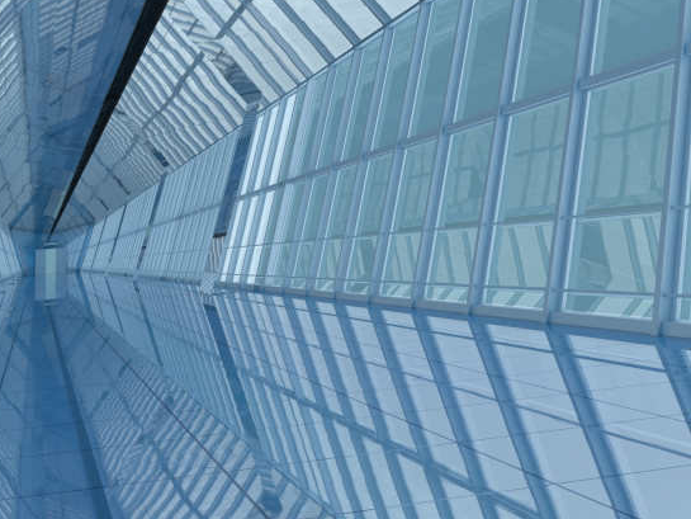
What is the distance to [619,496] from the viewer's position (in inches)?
158

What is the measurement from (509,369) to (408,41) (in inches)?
1165

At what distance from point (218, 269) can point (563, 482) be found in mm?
20837

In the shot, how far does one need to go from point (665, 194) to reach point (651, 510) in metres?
5.78

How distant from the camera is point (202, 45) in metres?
15.7

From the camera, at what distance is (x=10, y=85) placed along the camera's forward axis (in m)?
19.0

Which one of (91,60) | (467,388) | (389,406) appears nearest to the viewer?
(389,406)

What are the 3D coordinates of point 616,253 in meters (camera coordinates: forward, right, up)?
(36.12, 8.59, 0.27)

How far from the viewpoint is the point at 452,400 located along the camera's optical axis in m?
6.45

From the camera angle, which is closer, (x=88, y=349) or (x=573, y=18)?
(x=88, y=349)

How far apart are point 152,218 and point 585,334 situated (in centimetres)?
3561

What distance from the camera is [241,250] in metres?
24.9

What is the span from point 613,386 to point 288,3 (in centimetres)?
872

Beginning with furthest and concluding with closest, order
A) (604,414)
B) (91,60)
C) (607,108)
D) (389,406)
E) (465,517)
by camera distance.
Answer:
(607,108), (91,60), (389,406), (604,414), (465,517)

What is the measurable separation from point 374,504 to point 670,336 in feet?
17.5

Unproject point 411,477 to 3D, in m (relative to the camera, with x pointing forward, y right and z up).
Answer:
(4.54, 0.24, -0.76)

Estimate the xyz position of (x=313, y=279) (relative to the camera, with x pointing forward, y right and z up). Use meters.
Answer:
(20.72, -0.58, -0.31)

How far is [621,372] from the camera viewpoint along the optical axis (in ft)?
23.2

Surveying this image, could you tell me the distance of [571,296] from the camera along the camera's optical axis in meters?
34.6

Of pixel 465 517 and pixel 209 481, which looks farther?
pixel 209 481

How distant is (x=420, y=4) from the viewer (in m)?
17.1

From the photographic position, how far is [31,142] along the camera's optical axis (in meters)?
28.1

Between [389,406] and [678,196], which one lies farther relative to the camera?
[678,196]
